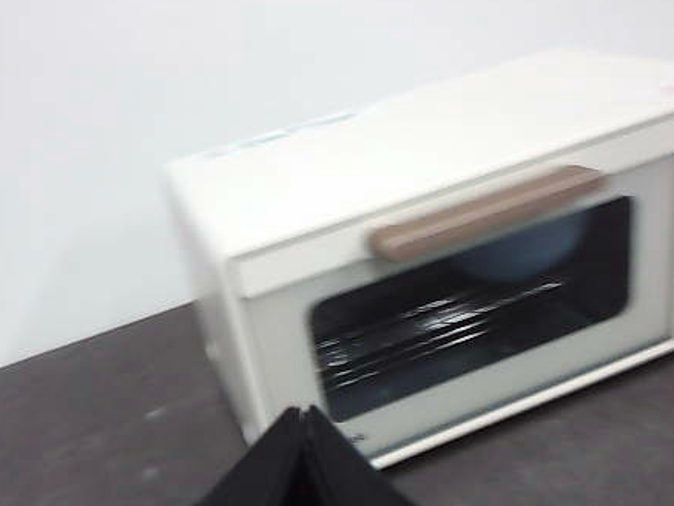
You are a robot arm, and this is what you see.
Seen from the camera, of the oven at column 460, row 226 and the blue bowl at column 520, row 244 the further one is the blue bowl.
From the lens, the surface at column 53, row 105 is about 63.7 cm away.
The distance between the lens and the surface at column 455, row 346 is 44.6 cm.
